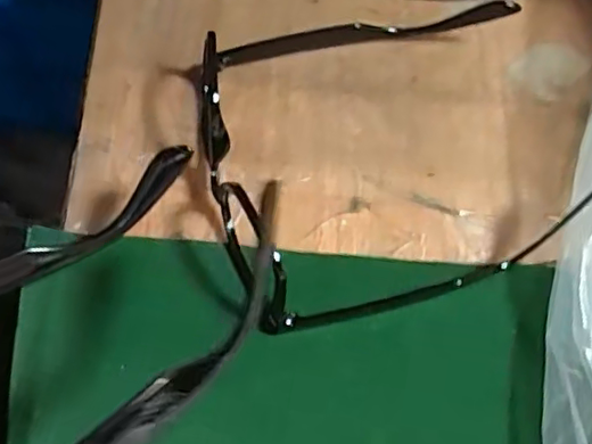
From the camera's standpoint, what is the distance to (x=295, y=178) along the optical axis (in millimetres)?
327

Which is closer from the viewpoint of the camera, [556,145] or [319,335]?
[319,335]

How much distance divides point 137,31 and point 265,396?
201mm

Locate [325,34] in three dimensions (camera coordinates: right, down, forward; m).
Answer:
(0.014, -0.094, 0.356)

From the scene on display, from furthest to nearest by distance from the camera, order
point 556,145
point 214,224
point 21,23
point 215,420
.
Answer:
1. point 21,23
2. point 556,145
3. point 214,224
4. point 215,420

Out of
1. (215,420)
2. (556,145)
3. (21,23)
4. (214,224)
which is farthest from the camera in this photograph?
(21,23)

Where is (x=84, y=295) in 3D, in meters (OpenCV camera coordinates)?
(-0.093, 0.032, 0.295)

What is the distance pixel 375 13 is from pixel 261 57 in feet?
0.223

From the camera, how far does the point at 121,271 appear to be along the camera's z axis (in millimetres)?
302

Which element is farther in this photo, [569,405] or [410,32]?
[410,32]

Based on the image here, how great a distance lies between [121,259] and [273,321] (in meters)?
0.075

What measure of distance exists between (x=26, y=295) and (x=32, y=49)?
0.474 metres

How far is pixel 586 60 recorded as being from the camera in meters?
0.377

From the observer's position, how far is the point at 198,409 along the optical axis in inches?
10.90

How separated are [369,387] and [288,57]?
0.568 ft

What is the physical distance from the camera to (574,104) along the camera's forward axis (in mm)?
365

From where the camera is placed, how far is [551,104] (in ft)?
1.191

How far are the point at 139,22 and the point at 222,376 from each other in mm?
193

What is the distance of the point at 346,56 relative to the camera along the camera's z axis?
361 millimetres

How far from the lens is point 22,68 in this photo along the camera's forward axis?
2.332 ft

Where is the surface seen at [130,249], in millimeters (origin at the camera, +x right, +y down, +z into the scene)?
(-75, 13, 305)

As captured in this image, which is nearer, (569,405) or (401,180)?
(569,405)

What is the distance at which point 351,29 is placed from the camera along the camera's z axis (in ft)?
1.172
